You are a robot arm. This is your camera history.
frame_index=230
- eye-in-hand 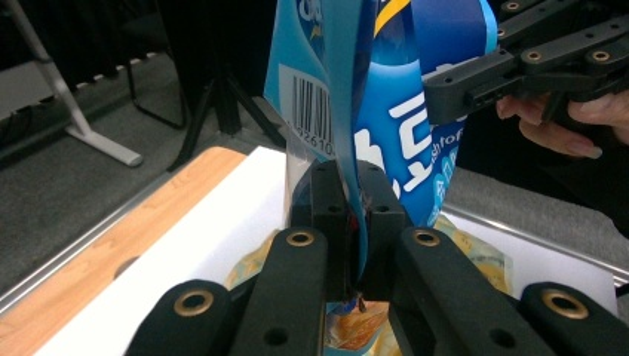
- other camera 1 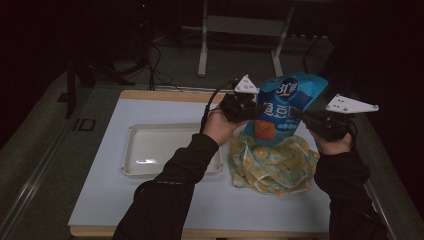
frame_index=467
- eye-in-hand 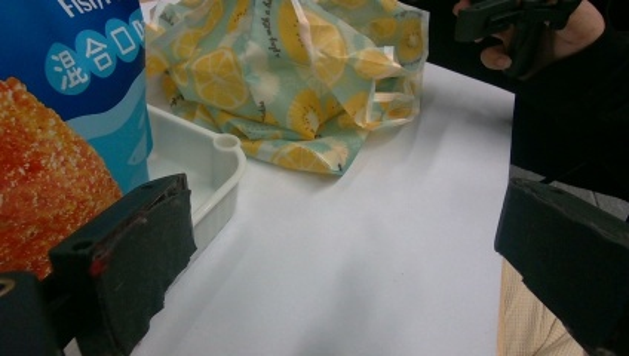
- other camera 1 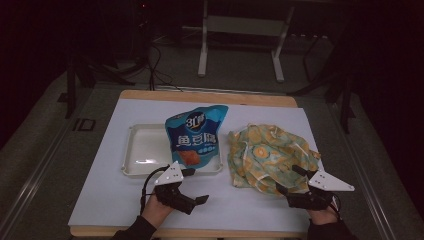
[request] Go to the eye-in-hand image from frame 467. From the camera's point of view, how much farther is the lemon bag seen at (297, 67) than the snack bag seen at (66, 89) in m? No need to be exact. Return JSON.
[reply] {"value_m": 0.12}
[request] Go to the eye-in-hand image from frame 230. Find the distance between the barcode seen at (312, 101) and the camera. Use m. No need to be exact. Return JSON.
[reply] {"value_m": 0.12}
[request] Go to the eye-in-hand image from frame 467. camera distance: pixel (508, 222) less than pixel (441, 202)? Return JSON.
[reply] {"value": true}
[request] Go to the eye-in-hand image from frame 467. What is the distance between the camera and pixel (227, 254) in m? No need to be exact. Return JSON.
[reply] {"value_m": 0.18}
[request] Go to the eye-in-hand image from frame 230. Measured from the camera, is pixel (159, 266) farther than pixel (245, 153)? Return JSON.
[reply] {"value": false}
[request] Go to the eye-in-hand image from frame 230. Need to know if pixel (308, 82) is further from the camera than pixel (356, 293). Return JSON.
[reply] {"value": true}
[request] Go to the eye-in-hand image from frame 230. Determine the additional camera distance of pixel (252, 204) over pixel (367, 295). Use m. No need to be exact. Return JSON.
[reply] {"value_m": 0.36}
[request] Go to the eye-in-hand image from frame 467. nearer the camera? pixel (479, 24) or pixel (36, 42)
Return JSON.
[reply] {"value": "pixel (36, 42)"}
